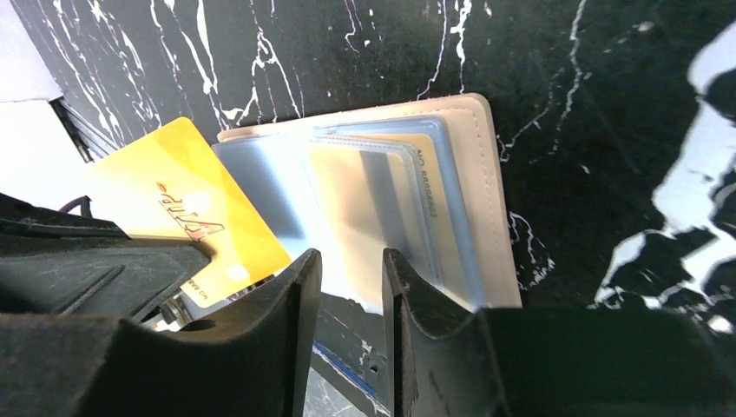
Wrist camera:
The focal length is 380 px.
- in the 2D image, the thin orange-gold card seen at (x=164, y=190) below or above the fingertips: above
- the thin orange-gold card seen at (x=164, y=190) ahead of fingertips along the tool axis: 2.8 centimetres
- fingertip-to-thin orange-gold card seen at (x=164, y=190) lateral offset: 7.9 centimetres to the left
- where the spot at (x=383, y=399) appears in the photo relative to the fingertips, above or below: below
